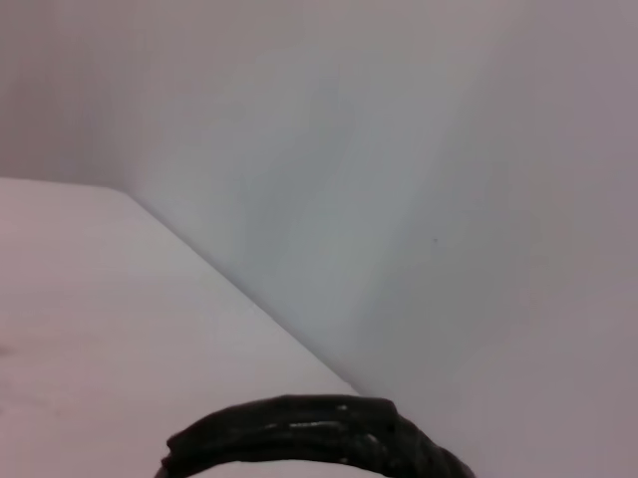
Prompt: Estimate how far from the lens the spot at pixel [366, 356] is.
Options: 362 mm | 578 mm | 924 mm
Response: 578 mm

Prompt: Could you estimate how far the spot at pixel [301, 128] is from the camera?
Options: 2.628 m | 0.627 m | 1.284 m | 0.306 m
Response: 0.627 m

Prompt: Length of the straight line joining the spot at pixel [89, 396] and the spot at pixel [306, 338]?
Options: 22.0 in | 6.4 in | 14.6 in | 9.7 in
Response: 9.7 in

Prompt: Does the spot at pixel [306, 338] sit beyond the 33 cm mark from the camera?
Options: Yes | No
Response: Yes

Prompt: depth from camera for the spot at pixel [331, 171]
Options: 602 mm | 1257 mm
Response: 602 mm

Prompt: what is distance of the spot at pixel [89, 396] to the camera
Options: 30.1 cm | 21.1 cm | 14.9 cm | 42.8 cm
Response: 42.8 cm

